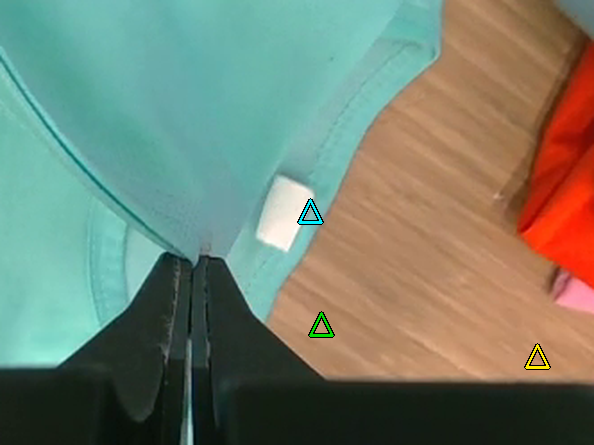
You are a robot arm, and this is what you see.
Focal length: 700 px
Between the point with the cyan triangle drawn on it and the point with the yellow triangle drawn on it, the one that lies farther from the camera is the point with the yellow triangle drawn on it.
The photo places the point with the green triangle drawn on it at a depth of 29 cm.
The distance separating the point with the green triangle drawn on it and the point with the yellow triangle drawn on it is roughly 10 cm.
